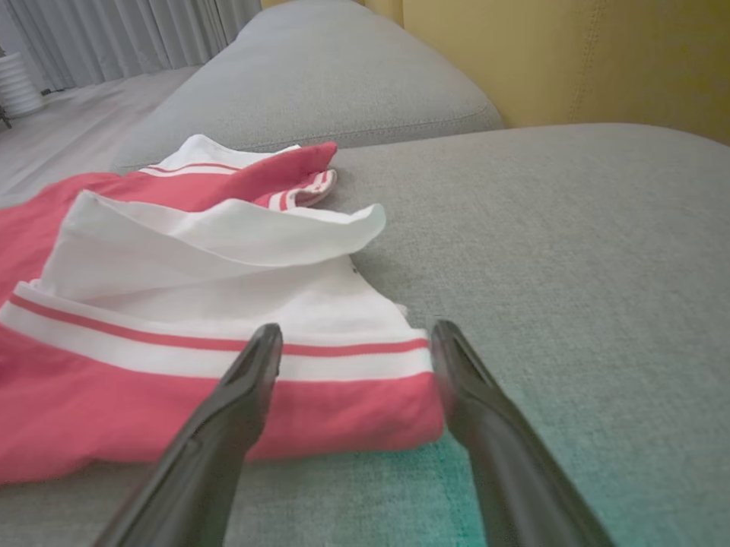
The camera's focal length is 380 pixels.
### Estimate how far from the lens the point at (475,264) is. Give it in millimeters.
roughly 181 mm

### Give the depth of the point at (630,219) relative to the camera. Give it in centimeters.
roughly 20.5 cm

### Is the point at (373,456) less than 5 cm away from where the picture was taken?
no

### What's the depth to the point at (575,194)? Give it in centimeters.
roughly 22.9 cm

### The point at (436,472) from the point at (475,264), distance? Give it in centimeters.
roughly 10.2 cm

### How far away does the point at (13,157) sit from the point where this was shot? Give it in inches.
roughly 70.1 in

